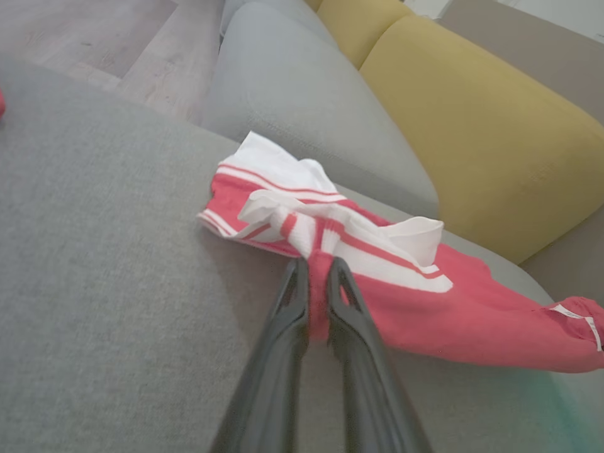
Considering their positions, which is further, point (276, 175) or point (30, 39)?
point (30, 39)

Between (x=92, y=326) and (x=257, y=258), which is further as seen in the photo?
(x=257, y=258)

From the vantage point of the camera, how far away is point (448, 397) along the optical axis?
239mm

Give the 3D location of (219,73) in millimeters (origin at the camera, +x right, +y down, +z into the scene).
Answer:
(-217, -403, 834)

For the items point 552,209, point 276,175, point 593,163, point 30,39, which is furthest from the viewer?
point 30,39

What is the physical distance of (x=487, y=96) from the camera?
81.0 cm

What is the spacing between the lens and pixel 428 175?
0.89 m

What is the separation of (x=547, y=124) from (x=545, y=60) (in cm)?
56.0

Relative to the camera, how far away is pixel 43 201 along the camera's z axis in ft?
0.63

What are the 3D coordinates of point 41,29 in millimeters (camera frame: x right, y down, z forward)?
(-831, -630, 990)

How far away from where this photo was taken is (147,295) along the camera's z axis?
0.596ft

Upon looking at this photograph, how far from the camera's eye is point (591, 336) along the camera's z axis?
0.947 feet

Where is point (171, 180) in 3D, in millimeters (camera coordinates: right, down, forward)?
(-108, -38, 262)

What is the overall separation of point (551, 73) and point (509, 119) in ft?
1.55

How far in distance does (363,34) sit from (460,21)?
0.46 metres

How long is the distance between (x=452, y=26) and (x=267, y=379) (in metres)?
1.89

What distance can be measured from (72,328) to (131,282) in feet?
0.12

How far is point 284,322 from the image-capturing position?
3.00 inches

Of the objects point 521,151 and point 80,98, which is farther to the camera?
point 521,151

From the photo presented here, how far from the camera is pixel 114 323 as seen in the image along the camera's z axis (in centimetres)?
16.3

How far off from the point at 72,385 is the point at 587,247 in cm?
105.9

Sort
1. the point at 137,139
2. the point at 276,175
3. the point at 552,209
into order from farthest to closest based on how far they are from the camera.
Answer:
1. the point at 552,209
2. the point at 276,175
3. the point at 137,139

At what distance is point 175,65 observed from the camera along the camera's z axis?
1.30m
